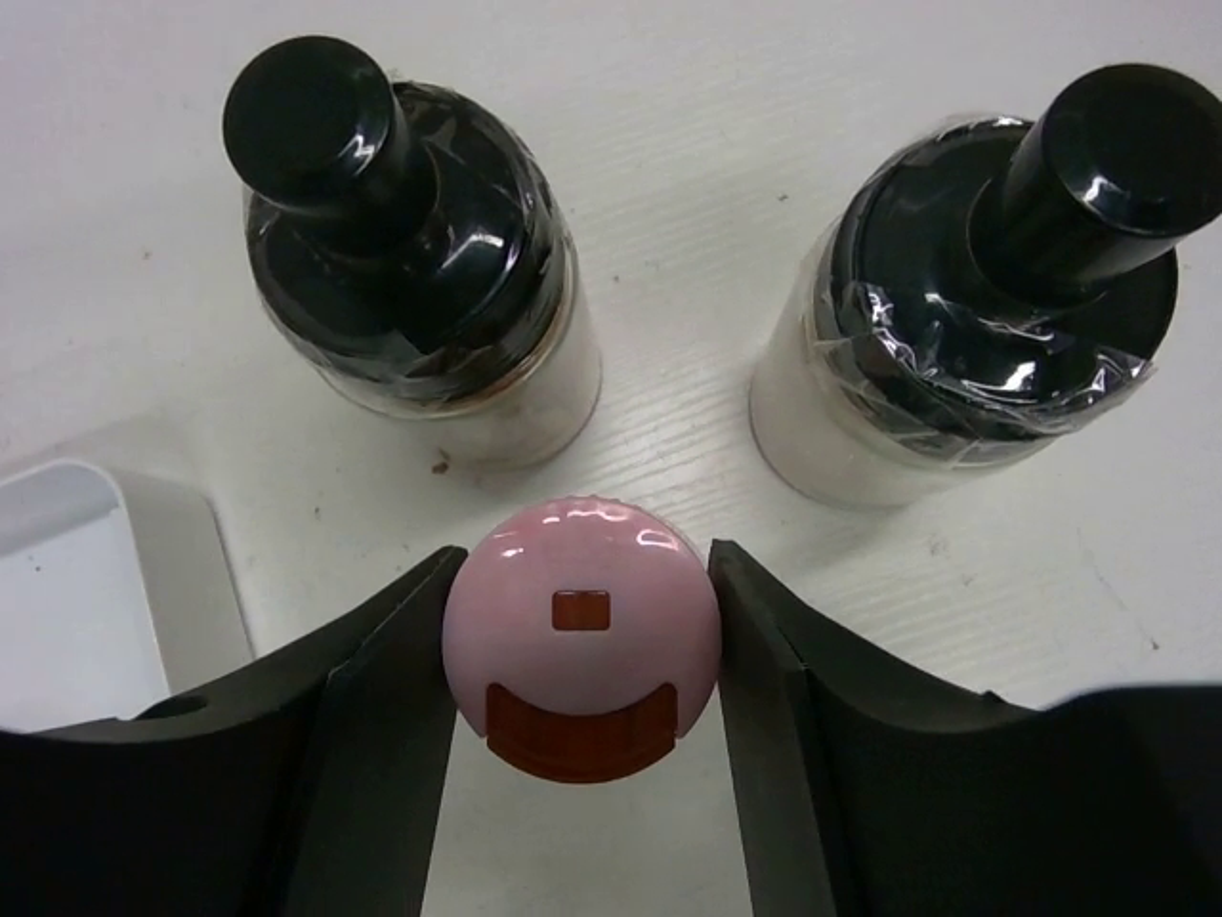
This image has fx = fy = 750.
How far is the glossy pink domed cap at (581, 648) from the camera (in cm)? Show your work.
Actual span ~ 4.5 cm
Edge pixels: (581, 497), (581, 782)
Apparent span = 782 - 497 = 285 px
Distance = focal length * actual span / apparent span = 750 * 4.5 / 285 = 11.8 cm
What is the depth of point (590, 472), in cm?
23.6
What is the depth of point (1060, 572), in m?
0.223
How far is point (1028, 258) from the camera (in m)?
0.106
